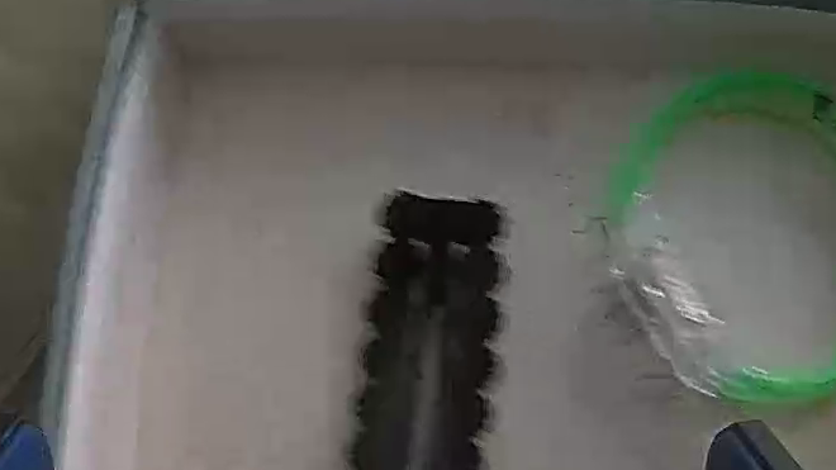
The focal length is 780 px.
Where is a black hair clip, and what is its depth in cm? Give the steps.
Pixel: (432, 318)
Opposite edges: (364, 378), (486, 394)
Apparent size = √((486 − 364)² + (394 − 378)²) = 123 px
Real size ≈ 2.6 cm
Distance from the camera = focal length × real size / apparent size = 780 × 2.6 / 123 = 16.5 cm
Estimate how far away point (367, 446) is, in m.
0.158
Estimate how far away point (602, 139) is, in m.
0.178
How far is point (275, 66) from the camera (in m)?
0.189
